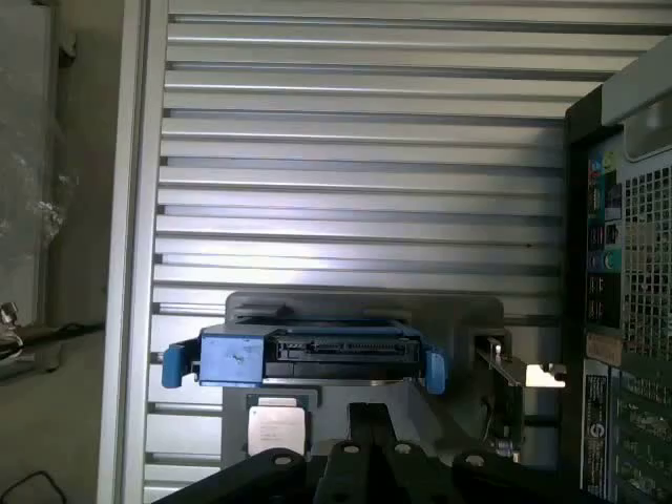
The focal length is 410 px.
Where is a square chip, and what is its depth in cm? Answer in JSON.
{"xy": [277, 428], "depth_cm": 30.3}
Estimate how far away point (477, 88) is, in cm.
33.0
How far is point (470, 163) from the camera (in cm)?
32.7
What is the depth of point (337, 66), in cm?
33.5
